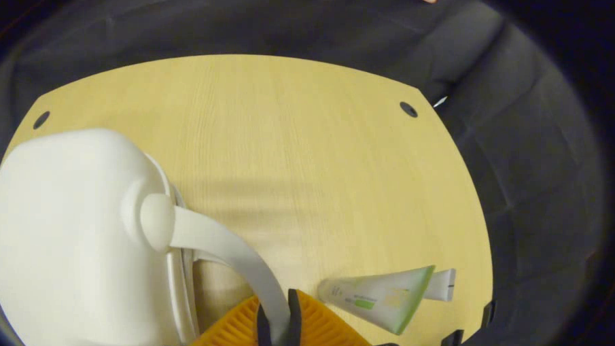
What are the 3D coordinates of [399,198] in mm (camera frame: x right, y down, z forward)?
(175, 50, 385)

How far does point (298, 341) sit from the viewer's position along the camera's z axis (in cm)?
7.3

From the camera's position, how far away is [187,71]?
39.7 cm

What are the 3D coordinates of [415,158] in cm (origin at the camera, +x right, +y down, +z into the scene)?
(25.3, -4.7, 46.5)

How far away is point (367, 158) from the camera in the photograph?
408 millimetres

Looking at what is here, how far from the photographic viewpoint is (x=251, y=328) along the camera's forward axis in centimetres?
8.3

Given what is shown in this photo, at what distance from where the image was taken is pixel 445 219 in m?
0.400

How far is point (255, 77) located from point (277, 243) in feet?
1.300

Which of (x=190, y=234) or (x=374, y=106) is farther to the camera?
(x=374, y=106)

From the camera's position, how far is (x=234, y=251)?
0.340 feet

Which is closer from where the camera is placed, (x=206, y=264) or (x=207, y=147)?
(x=206, y=264)

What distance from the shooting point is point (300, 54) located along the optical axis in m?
0.651

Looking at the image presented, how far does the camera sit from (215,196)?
0.903 ft

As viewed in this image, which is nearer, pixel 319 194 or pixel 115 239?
pixel 115 239

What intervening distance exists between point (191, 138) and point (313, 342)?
1.132 ft

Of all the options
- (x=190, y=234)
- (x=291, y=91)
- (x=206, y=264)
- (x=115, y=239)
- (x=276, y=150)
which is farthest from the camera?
(x=291, y=91)

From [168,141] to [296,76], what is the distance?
34.2cm

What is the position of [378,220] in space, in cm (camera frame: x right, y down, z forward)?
(12.1, 8.7, 34.4)

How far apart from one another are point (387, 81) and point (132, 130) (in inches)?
28.78

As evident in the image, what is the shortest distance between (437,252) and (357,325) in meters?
0.233

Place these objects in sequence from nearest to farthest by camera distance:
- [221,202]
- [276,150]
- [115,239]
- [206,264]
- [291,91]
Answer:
[115,239] → [206,264] → [221,202] → [276,150] → [291,91]

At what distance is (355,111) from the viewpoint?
0.474 metres

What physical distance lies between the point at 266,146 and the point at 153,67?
0.399 m
